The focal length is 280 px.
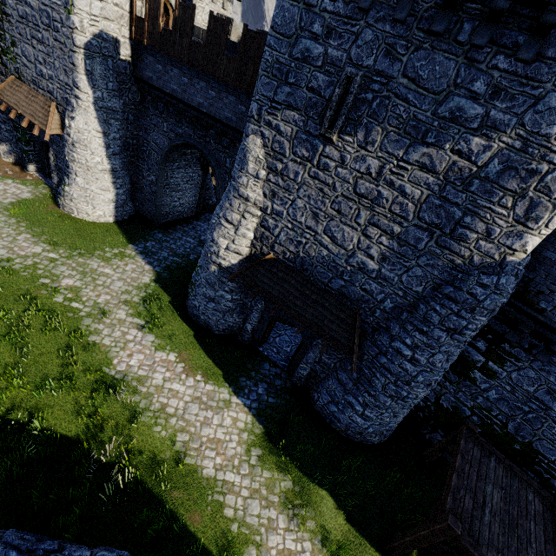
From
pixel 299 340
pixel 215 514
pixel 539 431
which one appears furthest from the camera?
pixel 299 340

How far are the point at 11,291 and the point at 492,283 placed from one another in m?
18.3

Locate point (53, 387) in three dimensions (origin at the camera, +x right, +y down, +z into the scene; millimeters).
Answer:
(-7983, 3907, 9883)

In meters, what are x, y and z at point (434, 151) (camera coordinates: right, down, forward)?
(4.30, -3.47, 7.63)

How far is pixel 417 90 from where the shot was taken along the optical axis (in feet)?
24.1

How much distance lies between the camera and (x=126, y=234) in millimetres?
17891

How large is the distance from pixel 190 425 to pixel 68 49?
59.8 ft

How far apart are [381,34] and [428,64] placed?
1.50 meters

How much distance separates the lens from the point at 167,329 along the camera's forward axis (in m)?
13.4

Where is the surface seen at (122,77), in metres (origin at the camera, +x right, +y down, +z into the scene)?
(-8.54, -10.97, 15.23)

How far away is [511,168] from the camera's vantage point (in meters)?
6.96

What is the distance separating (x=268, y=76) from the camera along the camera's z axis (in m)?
9.15

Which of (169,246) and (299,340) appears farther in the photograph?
(169,246)

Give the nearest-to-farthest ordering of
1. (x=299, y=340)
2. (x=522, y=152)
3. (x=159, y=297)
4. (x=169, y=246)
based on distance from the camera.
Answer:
(x=522, y=152) → (x=159, y=297) → (x=299, y=340) → (x=169, y=246)

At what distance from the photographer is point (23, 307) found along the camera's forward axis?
11812mm

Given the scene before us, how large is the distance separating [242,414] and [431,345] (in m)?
7.63

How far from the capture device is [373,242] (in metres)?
9.38

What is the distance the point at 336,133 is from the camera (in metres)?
8.63

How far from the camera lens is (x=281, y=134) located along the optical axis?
9617 millimetres

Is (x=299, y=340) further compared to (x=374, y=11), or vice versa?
(x=299, y=340)

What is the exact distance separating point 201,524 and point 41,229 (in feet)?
55.0

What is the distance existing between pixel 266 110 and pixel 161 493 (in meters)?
12.7

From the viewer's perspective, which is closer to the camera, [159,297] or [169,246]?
[159,297]
